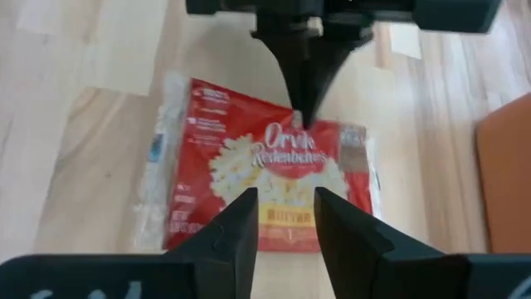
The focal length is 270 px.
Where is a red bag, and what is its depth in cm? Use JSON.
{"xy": [250, 149], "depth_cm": 20.2}
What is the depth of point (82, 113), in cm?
18.2
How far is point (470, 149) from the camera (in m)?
0.293
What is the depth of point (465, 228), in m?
0.262
